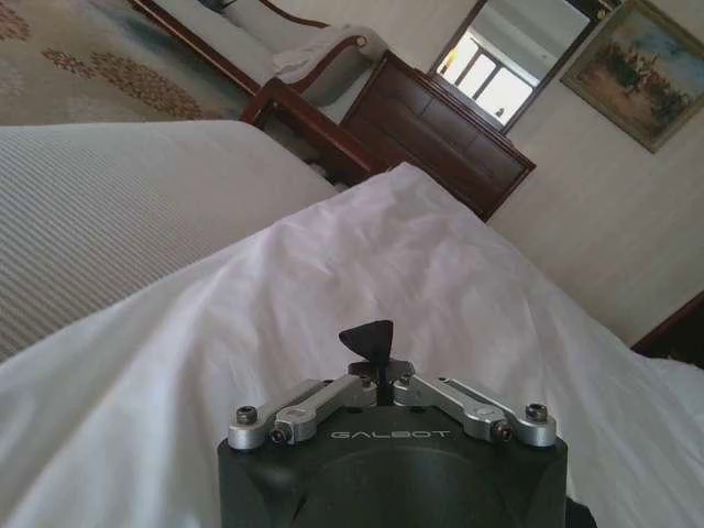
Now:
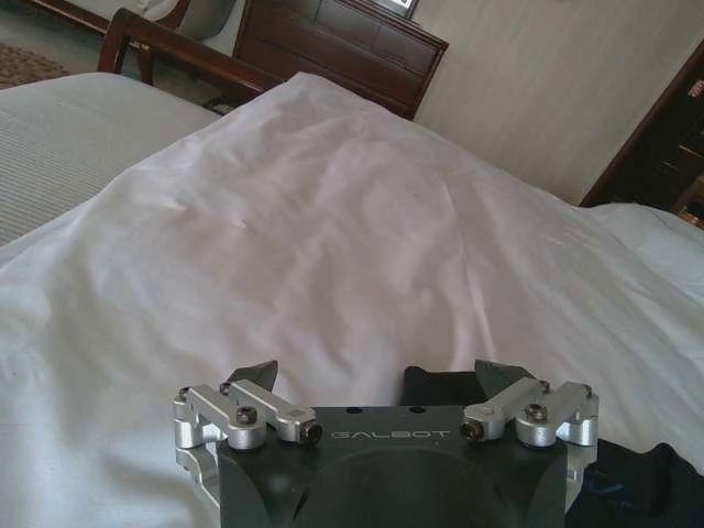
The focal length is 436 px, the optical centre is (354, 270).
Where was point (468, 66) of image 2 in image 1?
[548, 189]
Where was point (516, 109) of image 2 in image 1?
[585, 239]
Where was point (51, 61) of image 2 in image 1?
[188, 94]
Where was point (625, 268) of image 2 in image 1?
[685, 433]
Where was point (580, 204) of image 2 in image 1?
[634, 348]
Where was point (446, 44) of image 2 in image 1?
[533, 166]
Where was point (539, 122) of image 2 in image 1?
[605, 258]
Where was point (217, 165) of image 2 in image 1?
[350, 239]
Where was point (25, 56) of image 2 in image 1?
[170, 86]
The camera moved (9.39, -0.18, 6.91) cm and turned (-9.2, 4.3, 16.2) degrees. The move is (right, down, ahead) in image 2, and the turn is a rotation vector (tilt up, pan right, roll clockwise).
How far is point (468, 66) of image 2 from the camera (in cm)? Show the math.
Match in image 1: (548, 189)
Lens distortion: small
Without the rotation = (548, 189) rotated by (9.2, -4.3, -16.2) degrees = (479, 69)
Parallax in x = 479 - 468 = 11 px
Pixels from centre = 479 - 354 = 125 px
Depth = (focal length * move right - pixels from centre * move ahead) / parallax = (436 * 9.39 - 125 * 6.91) / 11 = (4094.04 - 863.75) / 11 = 3230.29 / 11 = 293.7 cm
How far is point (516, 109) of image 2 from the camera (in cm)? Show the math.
Match in image 1: (585, 239)
Lens distortion: small
Without the rotation = (585, 239) rotated by (9.2, -4.3, -16.2) degrees = (525, 111)
Parallax in x = 525 - 516 = 9 px, too small to triangulate
Depth: about 310.8 cm
